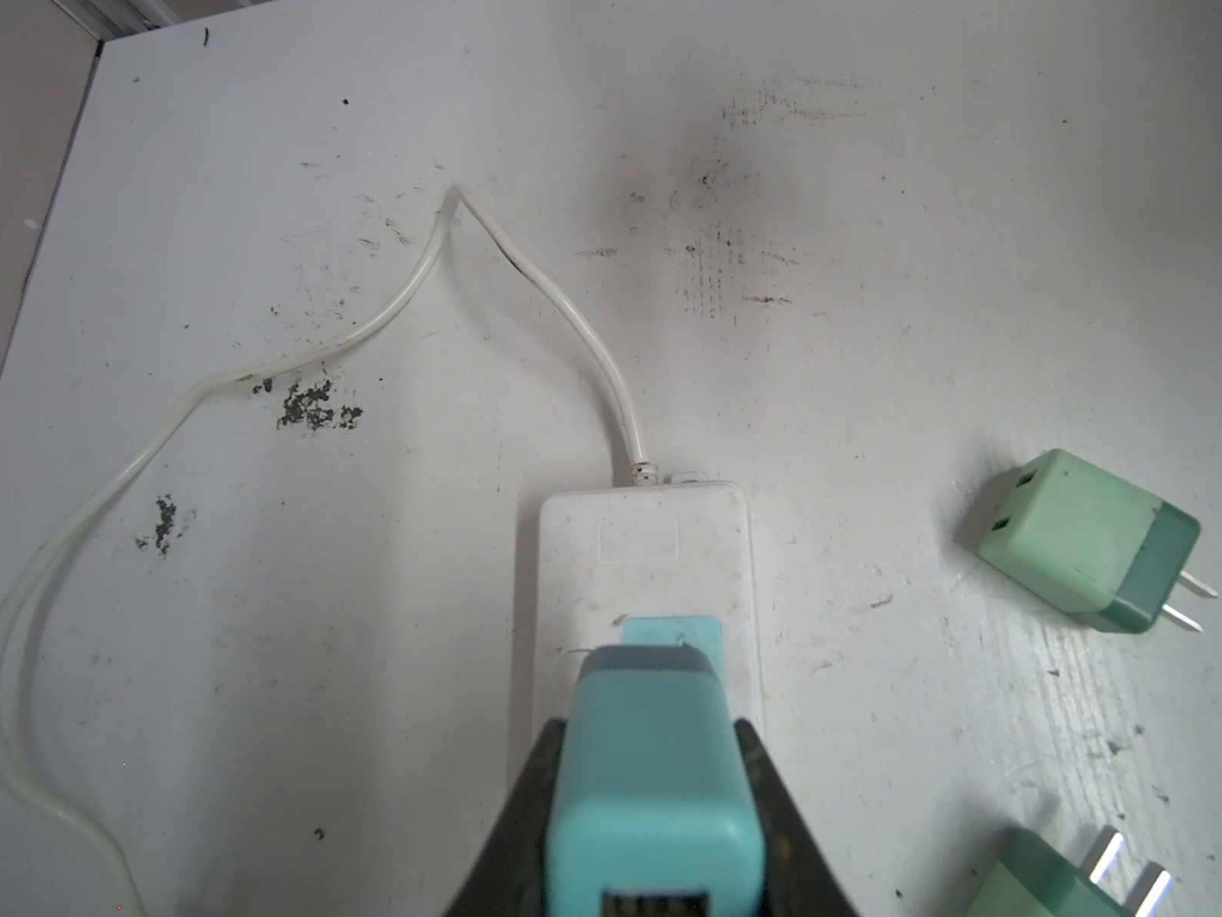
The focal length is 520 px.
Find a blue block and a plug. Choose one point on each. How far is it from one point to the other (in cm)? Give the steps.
Blue block: pixel (652, 823), depth ≈ 6.1 cm
Plug: pixel (1085, 536), depth ≈ 16.5 cm
Gap in the image plane ≈ 14.1 cm
Depth gap = 16.5 - 6.1 = 10.4 cm
Total distance = sqrt(gap in the image plane^2 + depth gap^2) = sqrt(14.1^2 + 10.4^2) = 17.5 cm
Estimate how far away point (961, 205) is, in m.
0.228
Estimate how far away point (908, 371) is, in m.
0.213
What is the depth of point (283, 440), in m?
0.258
